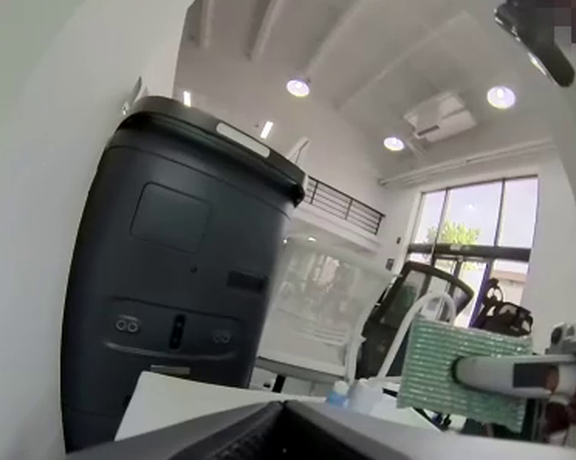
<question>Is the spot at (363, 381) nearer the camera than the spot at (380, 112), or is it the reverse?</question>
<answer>the spot at (363, 381)</answer>
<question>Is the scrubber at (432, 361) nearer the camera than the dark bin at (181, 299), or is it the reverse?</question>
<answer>the scrubber</answer>
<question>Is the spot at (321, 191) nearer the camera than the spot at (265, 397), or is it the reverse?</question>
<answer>the spot at (265, 397)</answer>
